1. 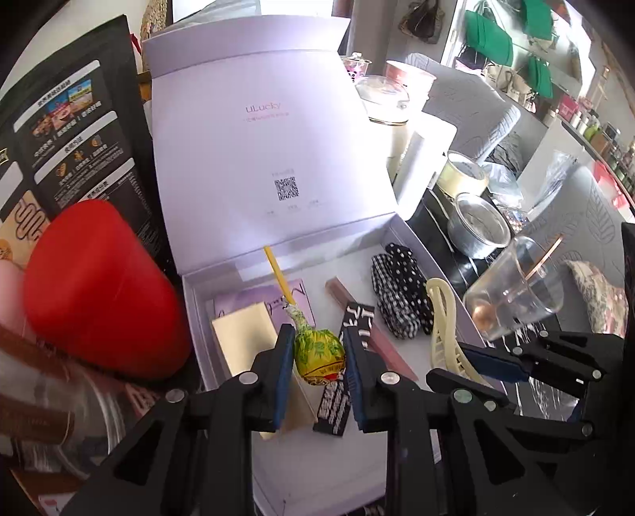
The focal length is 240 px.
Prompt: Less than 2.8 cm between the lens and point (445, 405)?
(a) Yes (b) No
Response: b

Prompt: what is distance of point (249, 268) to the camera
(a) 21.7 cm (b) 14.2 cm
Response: a

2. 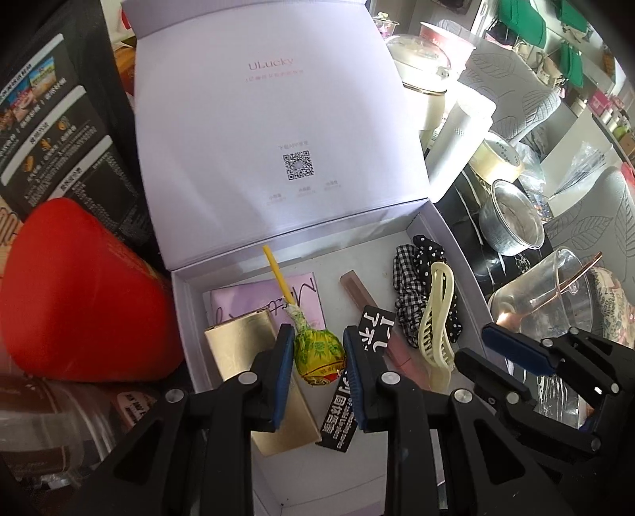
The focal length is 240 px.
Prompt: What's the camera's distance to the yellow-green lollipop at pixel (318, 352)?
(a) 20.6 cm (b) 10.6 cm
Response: b

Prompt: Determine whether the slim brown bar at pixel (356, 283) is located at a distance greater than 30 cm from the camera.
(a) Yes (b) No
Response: b

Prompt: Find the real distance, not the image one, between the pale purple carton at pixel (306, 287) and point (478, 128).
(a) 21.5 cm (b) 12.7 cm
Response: a

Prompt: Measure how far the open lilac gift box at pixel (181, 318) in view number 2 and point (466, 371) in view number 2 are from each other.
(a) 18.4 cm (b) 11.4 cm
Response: a

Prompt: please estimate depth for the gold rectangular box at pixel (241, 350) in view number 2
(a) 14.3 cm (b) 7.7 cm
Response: a

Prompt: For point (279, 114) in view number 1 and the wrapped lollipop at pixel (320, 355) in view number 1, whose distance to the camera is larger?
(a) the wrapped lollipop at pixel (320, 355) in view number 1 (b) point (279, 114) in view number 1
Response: b

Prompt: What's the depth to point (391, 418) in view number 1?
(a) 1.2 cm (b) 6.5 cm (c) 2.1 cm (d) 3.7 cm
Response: b

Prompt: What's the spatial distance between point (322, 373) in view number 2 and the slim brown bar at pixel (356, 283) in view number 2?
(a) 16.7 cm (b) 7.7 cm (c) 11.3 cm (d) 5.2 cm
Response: c

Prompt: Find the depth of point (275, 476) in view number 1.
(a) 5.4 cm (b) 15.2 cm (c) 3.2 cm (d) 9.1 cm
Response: b

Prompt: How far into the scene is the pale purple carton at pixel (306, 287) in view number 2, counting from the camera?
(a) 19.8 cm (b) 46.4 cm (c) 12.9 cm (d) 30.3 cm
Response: a

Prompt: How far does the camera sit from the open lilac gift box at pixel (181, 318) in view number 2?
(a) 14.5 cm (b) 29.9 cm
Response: a

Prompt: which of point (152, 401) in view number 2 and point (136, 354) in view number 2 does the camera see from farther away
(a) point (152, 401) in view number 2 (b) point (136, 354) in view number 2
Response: a

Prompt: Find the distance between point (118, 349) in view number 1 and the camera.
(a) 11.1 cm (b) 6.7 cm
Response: a

